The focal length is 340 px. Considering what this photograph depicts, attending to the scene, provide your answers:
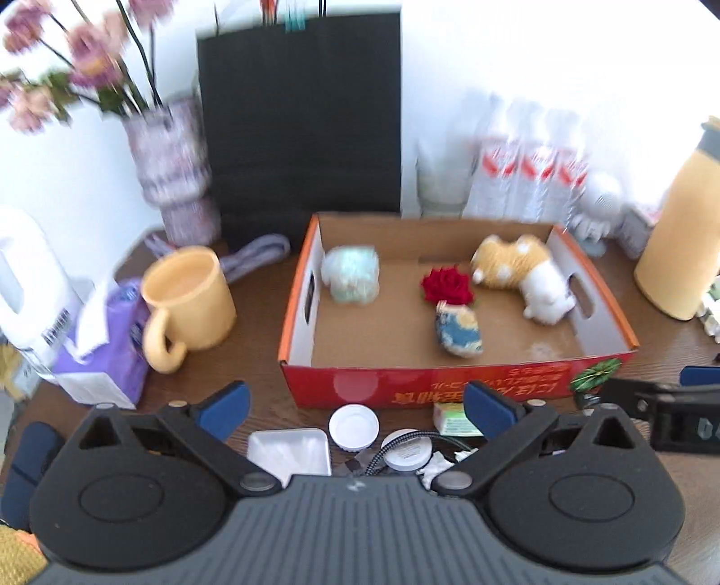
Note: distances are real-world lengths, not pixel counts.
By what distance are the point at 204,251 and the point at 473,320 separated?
12.29 inches

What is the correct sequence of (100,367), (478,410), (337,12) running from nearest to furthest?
1. (478,410)
2. (100,367)
3. (337,12)

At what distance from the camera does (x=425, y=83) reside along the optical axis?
40.1 centimetres

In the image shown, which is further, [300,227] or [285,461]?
[300,227]

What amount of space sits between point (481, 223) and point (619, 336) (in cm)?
22.4

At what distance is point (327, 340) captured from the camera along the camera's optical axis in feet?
1.17

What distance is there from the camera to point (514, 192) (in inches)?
17.75

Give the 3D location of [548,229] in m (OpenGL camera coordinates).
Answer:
(0.264, 0.099, -0.405)

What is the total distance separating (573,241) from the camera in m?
0.37

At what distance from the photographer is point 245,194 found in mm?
429

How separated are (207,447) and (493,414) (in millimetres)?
91

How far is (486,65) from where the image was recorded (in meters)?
0.37

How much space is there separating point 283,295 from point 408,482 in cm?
37.3

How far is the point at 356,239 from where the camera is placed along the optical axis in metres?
0.43

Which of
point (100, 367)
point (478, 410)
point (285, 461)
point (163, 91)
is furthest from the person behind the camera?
point (163, 91)

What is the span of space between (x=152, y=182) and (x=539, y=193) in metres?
0.58

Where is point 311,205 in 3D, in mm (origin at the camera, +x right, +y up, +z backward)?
(-60, 128, -433)

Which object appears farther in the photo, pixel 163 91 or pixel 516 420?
pixel 163 91

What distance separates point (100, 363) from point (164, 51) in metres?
0.47

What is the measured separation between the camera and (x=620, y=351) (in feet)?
0.85

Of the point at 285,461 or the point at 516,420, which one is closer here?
the point at 516,420

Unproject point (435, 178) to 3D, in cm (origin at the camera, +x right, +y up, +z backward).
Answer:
(11.5, 18.1, -46.5)

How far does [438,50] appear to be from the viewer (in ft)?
1.19
